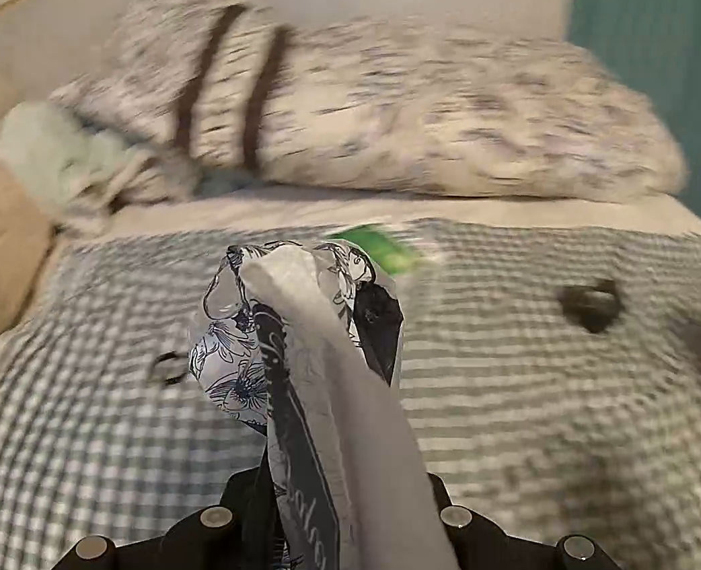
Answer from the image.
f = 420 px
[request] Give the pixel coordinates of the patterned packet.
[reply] (x=295, y=399)
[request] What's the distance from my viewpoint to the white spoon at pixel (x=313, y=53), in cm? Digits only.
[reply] No white spoon in view.
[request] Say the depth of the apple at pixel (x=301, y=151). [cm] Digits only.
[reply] Not visible.
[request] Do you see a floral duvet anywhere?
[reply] Yep.
